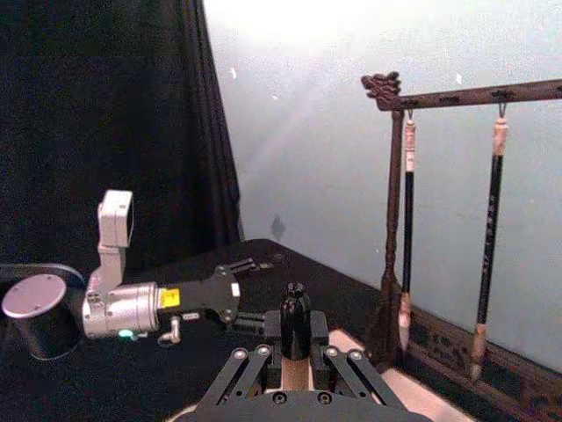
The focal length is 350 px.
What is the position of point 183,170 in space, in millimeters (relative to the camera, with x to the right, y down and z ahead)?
(-277, -117, 1000)

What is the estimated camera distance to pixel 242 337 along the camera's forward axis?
1.792 feet

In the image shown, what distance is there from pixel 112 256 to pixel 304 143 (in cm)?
50.0

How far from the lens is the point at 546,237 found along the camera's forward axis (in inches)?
16.02

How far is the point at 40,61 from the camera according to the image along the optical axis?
0.766 metres

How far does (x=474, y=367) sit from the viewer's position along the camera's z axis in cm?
32.6

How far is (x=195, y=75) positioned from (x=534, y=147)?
834 mm

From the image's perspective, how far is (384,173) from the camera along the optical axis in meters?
0.586

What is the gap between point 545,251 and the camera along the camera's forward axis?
411 millimetres

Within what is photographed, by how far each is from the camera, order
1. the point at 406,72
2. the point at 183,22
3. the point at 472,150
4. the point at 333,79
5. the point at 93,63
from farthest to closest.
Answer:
the point at 183,22 → the point at 93,63 → the point at 333,79 → the point at 406,72 → the point at 472,150

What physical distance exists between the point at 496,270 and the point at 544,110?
21.0 cm

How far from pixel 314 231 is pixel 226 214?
0.369 metres

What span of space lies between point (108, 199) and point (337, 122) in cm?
45.2

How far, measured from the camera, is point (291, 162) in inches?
31.50

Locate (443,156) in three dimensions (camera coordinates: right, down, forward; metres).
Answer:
(0.235, -0.078, 0.490)

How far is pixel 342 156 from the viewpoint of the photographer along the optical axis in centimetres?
65.8

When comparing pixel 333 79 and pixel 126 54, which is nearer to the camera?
pixel 333 79

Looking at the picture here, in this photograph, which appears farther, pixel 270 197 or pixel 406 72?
pixel 270 197

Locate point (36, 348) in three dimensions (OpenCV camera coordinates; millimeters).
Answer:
(-262, 148, 370)

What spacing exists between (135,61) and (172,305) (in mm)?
730

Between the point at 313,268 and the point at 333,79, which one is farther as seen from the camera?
the point at 313,268

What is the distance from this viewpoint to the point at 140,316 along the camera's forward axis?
38.8cm

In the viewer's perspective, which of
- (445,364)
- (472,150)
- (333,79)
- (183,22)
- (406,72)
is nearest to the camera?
(445,364)
